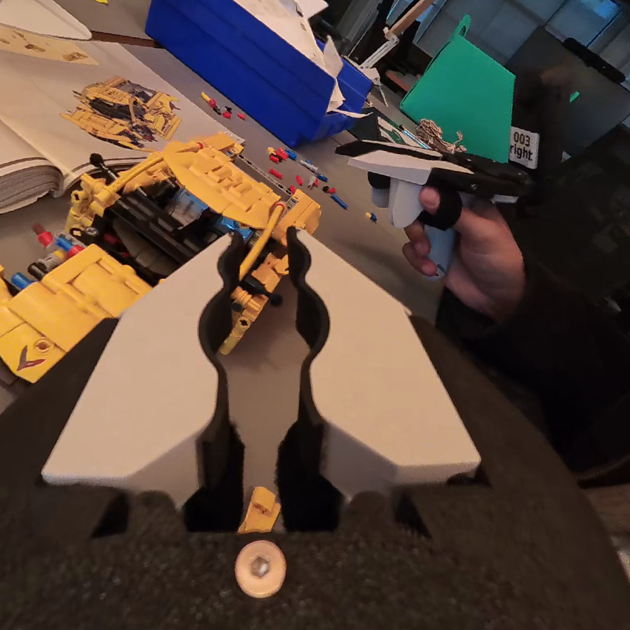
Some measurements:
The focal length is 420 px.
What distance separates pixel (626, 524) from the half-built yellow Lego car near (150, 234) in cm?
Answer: roughly 37.6 cm
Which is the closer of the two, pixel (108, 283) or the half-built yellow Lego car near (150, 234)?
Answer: pixel (108, 283)
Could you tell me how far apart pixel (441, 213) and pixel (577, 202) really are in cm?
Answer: roughly 111.8 cm
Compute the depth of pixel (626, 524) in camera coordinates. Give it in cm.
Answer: roughly 33.9 cm
